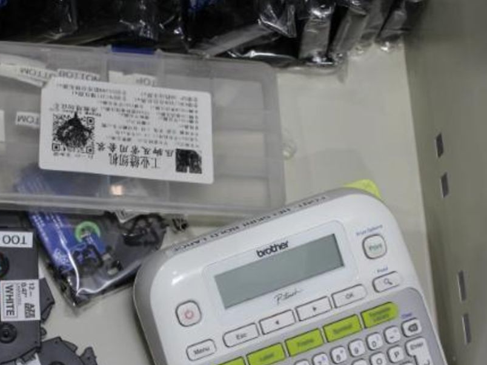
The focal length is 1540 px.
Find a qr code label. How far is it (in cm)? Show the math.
Location: (125, 130)
Edges: (42, 118), (211, 141)
Size in the image = √((211 − 42)² + (141 − 118)²) = 171 px
Physical size ≈ 9.9 cm
Distance = focal length × physical size / size in the image = 1540 × 9.9 / 171 = 89.2 cm
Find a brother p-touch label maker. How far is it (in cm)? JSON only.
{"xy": [293, 343], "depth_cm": 85.0}
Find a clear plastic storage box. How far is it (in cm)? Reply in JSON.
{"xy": [131, 132], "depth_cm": 88.8}
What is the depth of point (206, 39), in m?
0.923
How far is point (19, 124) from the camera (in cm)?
89.4
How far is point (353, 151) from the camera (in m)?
0.947
